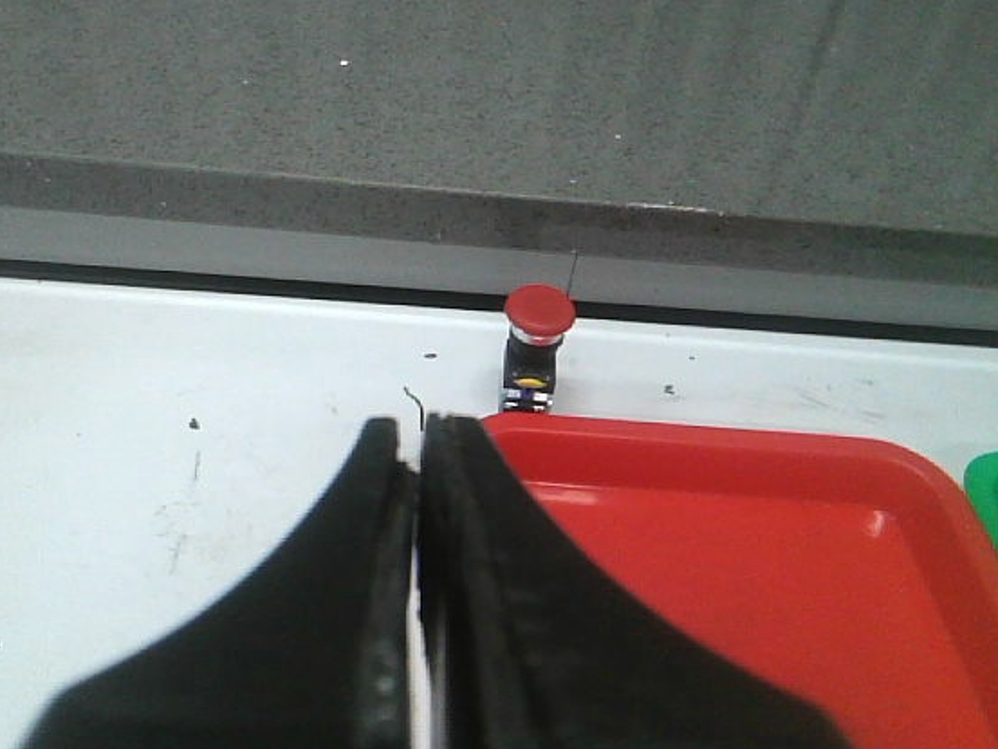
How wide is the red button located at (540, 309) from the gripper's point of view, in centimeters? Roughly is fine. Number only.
4
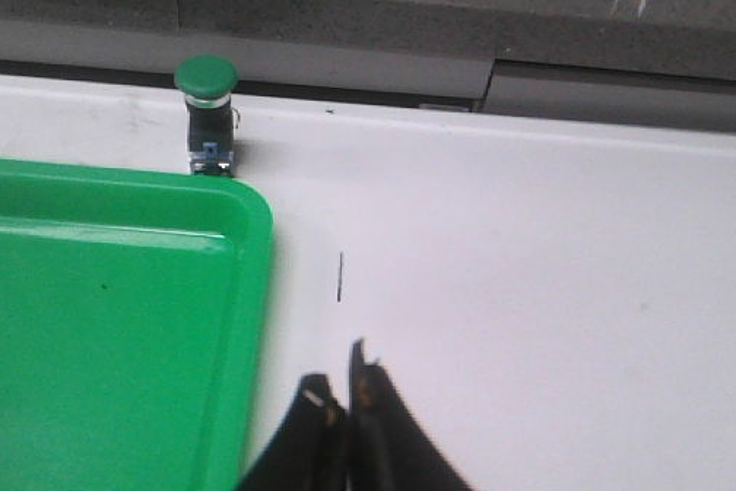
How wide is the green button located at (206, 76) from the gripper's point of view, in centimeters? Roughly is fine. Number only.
4
